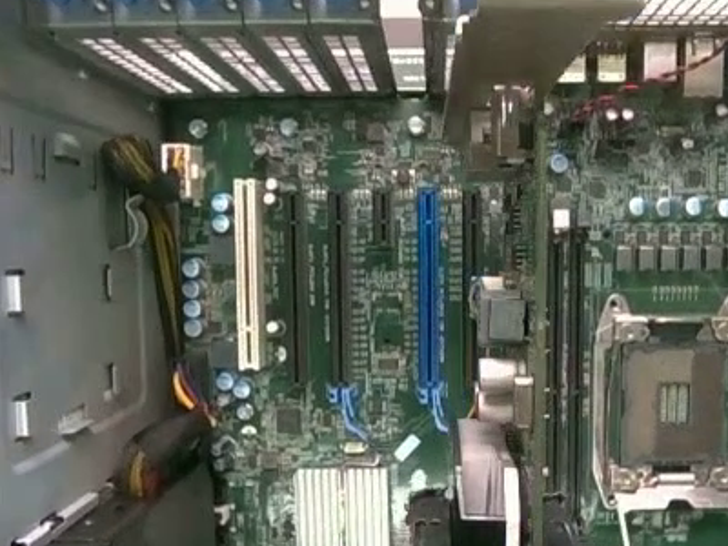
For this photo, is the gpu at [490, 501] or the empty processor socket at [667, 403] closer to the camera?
gpu
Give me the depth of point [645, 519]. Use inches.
12.7
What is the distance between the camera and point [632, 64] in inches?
12.1
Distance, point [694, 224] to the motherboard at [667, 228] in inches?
0.5
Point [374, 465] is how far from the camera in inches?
13.1
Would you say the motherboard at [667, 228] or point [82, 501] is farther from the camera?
motherboard at [667, 228]
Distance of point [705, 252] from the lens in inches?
12.4
